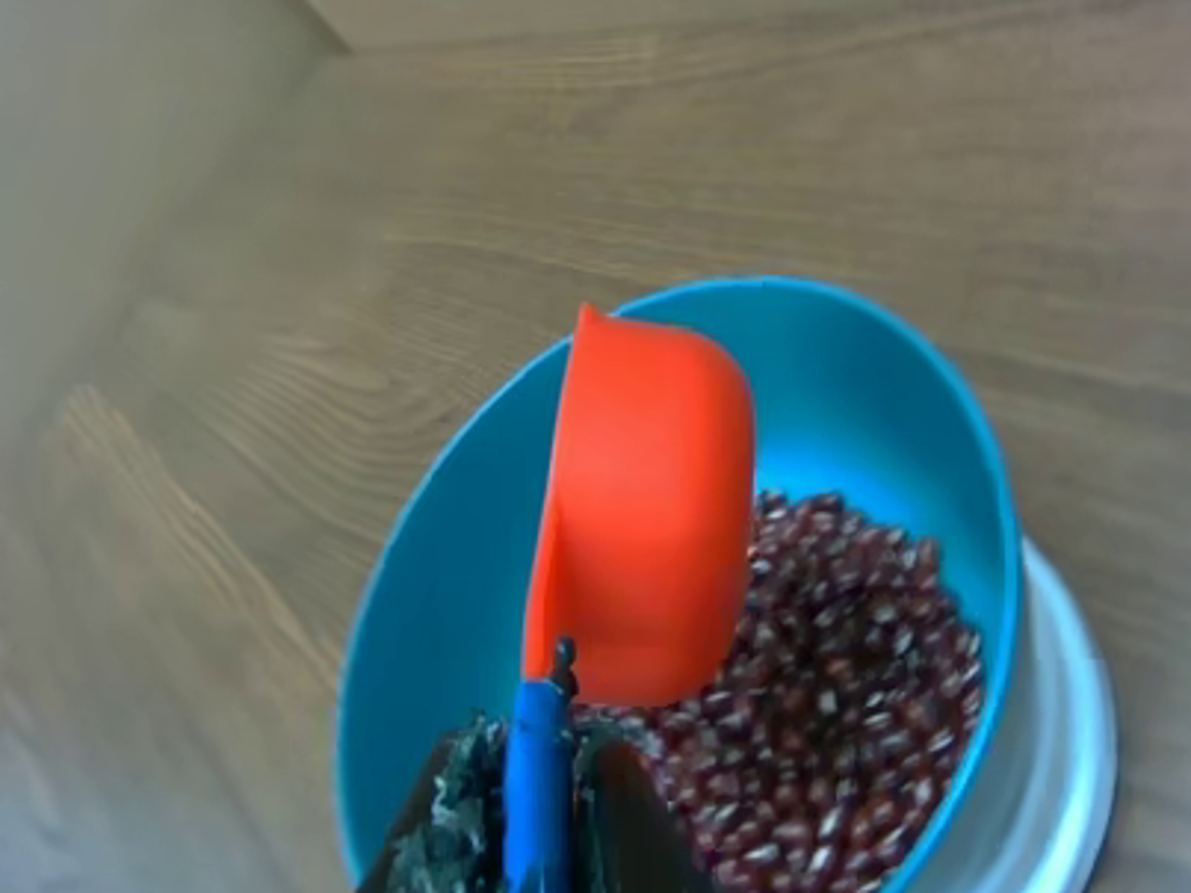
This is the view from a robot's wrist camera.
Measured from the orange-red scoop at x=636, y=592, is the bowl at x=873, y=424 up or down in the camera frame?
up
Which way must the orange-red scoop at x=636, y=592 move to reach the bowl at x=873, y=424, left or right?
right
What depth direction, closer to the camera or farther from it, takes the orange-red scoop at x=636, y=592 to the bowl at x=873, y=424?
farther
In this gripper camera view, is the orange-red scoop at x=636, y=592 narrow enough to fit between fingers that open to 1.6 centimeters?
nope
